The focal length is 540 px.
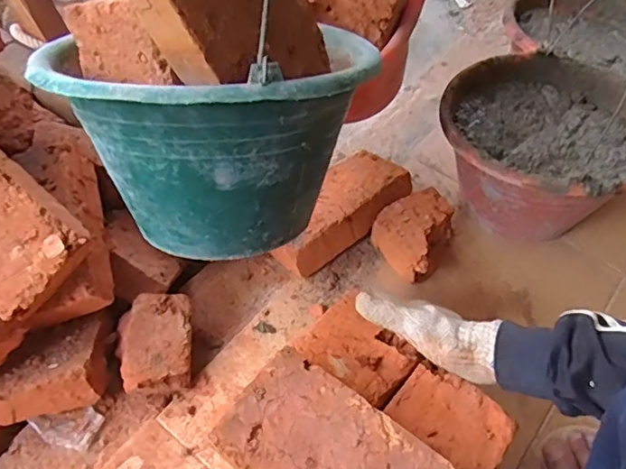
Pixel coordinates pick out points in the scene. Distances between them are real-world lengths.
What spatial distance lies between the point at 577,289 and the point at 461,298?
14.9 cm

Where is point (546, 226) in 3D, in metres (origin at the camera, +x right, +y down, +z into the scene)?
(0.284, -0.009, 0.653)

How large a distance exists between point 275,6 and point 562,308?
50.2 centimetres

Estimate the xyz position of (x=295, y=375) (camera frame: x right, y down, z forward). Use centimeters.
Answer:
(-1.4, 11.8, 45.6)

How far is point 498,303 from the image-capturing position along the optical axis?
0.658 metres

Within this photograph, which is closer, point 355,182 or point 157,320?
point 157,320

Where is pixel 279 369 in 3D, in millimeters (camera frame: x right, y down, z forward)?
(-28, 114, 458)

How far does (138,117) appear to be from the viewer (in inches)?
15.00

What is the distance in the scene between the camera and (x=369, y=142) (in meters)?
0.826

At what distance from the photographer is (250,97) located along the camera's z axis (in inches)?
13.91

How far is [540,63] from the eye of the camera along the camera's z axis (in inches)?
25.60

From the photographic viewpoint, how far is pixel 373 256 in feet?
2.282

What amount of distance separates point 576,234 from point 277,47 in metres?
0.502

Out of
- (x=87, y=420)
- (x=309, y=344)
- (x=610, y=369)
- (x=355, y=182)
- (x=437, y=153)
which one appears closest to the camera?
(x=610, y=369)

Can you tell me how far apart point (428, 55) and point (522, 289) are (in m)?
0.521

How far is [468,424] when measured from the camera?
486mm

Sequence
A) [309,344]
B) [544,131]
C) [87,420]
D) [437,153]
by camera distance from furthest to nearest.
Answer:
[437,153]
[544,131]
[87,420]
[309,344]

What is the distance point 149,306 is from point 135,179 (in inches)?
8.35

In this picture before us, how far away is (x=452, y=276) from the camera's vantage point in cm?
67.2

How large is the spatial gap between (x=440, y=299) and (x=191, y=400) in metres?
0.311

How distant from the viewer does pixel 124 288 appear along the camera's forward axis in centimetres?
63.3

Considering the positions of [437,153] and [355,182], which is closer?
[355,182]

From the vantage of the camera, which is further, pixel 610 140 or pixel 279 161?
pixel 610 140
